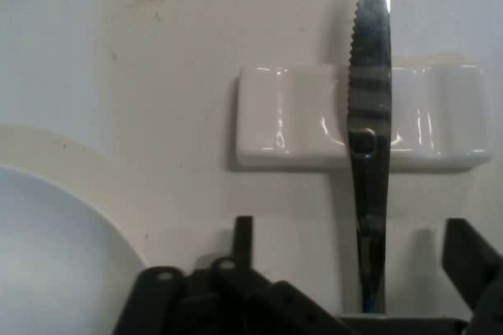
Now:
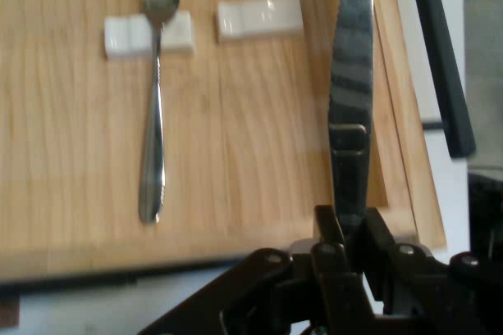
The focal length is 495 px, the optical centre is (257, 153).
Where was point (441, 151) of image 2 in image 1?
out of view
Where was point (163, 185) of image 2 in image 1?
out of view
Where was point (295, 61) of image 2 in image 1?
out of view
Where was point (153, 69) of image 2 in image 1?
out of view
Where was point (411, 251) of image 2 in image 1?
on the gripper
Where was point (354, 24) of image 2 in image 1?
moved
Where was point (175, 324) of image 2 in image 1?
on the gripper
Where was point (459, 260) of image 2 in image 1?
on the gripper
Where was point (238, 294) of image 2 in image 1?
on the gripper
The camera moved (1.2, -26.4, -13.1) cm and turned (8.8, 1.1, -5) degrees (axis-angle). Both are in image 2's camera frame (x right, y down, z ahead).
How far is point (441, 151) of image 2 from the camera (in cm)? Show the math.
Same point in image 1: out of view, so can't triangulate
Depth by eye ≈ 44.0 cm
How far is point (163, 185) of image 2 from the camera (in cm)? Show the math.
Same point in image 1: out of view, so can't triangulate
Depth by eye ≈ 40.5 cm
